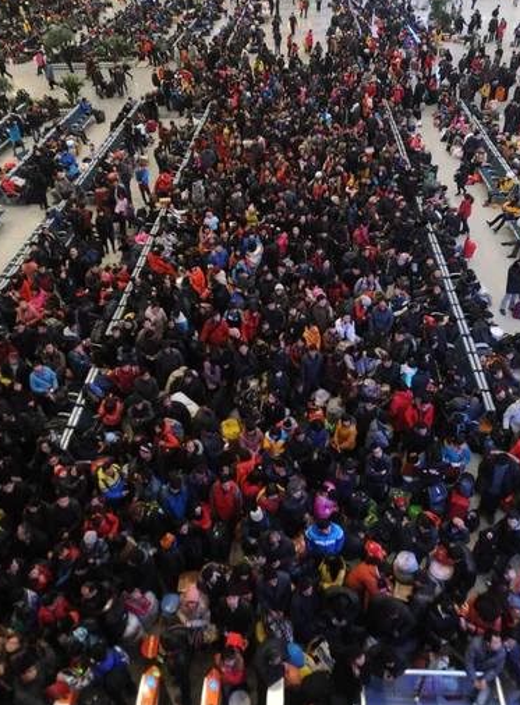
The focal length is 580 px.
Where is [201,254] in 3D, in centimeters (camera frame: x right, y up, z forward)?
(-109, 184, 1084)

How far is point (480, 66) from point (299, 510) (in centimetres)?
2226

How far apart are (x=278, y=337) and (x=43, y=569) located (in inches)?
184

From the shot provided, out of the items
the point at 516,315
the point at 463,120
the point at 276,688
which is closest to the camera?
the point at 276,688

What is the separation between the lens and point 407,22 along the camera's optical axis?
2995 cm

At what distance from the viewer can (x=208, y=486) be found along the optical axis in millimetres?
6498

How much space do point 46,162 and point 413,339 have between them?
471 inches

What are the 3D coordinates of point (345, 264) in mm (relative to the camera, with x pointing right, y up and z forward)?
(1556, 1616, 10558)

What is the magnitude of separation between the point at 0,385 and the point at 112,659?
4.33 m

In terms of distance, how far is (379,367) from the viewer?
8.04 m

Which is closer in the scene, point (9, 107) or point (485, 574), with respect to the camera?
point (485, 574)

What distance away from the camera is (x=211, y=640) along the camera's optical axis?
539cm

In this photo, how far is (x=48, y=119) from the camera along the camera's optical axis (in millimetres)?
21199

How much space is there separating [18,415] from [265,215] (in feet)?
23.6

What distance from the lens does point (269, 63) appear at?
22515 mm

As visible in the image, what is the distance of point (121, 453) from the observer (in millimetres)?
7433

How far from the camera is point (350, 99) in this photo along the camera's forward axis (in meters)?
19.6

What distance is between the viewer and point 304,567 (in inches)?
222

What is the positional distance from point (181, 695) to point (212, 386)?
401 cm

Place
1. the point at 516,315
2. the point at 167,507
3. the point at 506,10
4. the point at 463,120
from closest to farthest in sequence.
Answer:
1. the point at 167,507
2. the point at 516,315
3. the point at 463,120
4. the point at 506,10

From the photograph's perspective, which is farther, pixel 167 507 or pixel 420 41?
pixel 420 41

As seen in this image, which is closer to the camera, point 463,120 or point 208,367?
point 208,367

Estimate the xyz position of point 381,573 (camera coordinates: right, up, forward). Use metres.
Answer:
(1.14, -2.07, 5.39)
